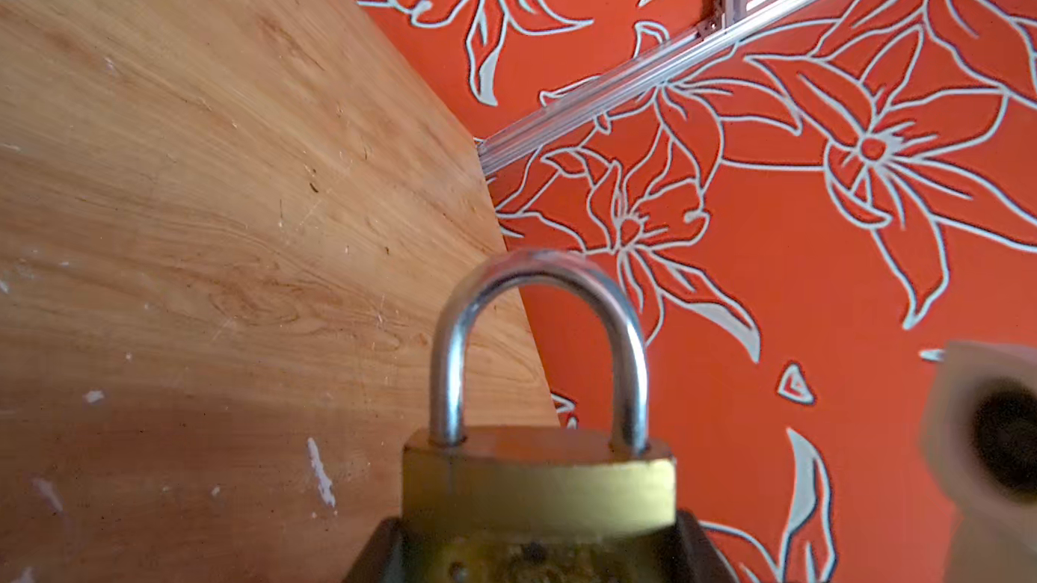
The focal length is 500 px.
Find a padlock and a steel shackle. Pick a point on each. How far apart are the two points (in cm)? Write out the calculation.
Padlock: pixel (541, 511), depth ≈ 8.2 cm
Steel shackle: pixel (531, 265), depth ≈ 8.6 cm
Difference in the image plane ≈ 3.7 cm
Depth difference = 8.6 - 8.2 = 0.4 cm
Straight-line distance = √(difference in the image plane² + depth difference²) = √(3.7² + 0.4²) = 3.7 cm
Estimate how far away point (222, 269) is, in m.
0.210
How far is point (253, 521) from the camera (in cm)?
17.7
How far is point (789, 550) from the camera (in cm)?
52.3
